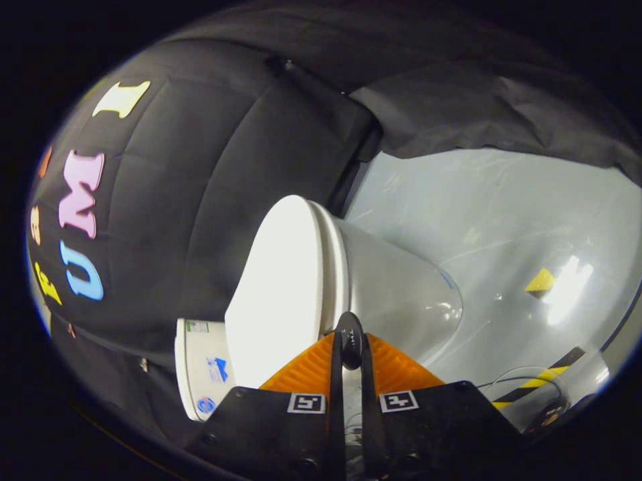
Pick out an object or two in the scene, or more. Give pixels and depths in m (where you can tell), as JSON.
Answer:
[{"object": "wall", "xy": [216, 167], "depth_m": 0.694}, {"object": "grey floor", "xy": [517, 221], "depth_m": 0.211}, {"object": "bowl", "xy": [396, 287]}, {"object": "closed toilet lid", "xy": [279, 287]}]

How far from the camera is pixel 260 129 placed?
2.259 feet

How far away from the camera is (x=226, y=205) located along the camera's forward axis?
2.585 feet

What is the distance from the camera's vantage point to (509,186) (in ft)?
0.751

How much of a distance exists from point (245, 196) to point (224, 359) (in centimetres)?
66.5

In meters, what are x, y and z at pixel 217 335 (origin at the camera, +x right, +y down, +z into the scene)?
(-0.321, 0.315, 0.527)

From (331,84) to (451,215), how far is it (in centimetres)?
75.5

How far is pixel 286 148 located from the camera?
0.773m

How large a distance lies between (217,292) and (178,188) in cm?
60.6

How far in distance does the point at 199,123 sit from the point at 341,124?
22.43 inches

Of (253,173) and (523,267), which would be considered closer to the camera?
(523,267)

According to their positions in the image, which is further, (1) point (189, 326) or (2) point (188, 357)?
(1) point (189, 326)

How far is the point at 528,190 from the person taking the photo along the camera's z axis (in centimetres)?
19.5

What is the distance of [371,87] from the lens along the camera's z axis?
1.636 ft

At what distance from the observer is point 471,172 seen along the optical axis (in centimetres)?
30.2

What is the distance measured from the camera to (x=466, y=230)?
0.290 metres

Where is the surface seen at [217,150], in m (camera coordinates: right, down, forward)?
(-0.395, -0.378, 0.664)

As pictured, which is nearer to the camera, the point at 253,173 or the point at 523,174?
the point at 523,174
